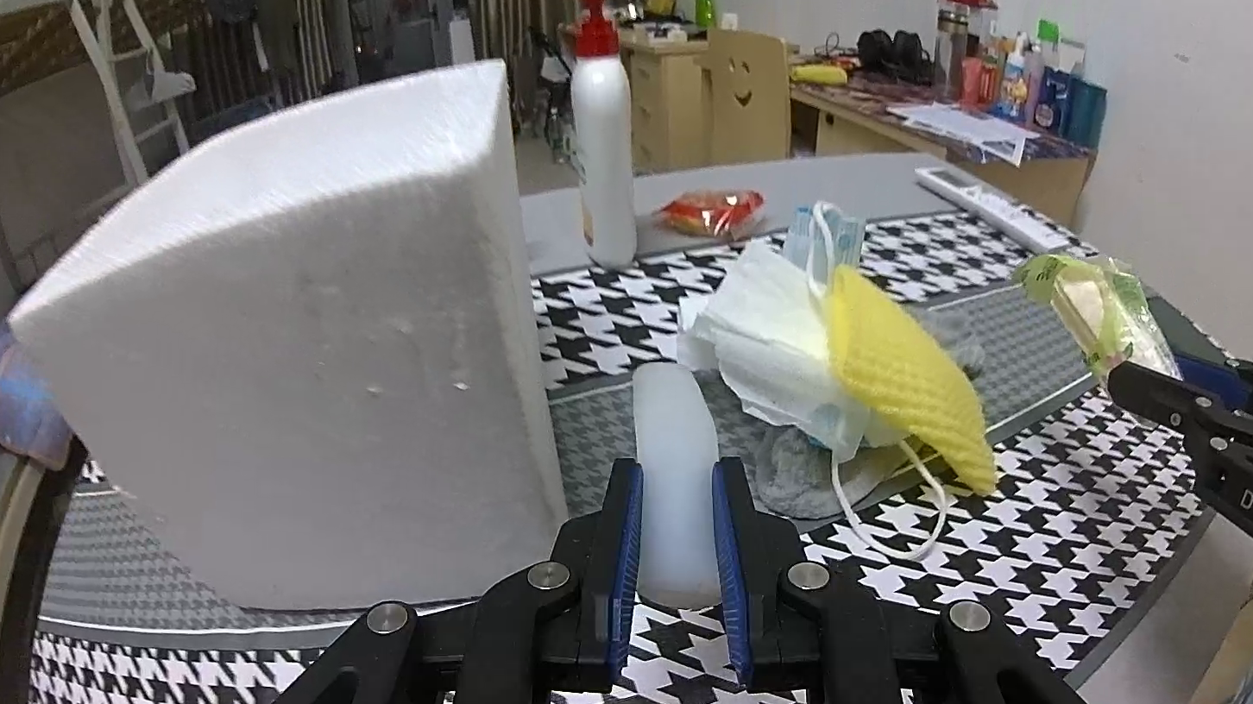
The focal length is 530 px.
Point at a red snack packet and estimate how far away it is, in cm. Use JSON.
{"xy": [697, 212], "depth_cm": 41.0}
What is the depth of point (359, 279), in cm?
9.1
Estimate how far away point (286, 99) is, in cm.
257.2
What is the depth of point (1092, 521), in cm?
19.2
